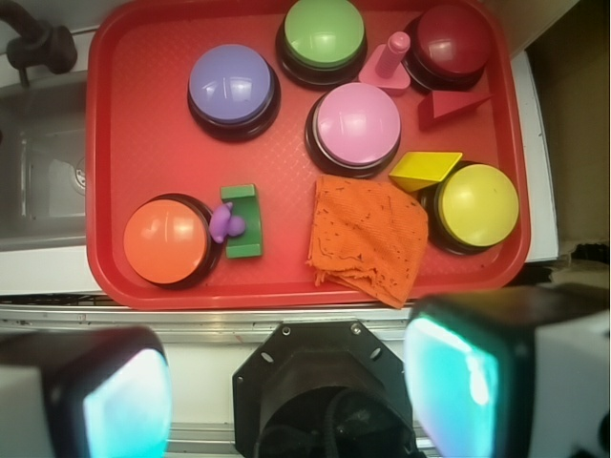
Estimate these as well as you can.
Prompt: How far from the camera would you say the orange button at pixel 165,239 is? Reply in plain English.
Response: Estimated at 10.0 inches.

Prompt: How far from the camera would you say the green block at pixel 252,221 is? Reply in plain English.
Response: Estimated at 10.8 inches.

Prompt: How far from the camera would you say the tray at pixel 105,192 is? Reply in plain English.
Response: Estimated at 11.2 inches.

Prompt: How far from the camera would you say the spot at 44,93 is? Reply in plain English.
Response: Estimated at 11.5 inches.

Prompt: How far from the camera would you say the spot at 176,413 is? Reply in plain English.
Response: Estimated at 11.0 inches.

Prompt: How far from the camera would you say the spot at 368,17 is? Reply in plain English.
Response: Estimated at 11.9 inches.

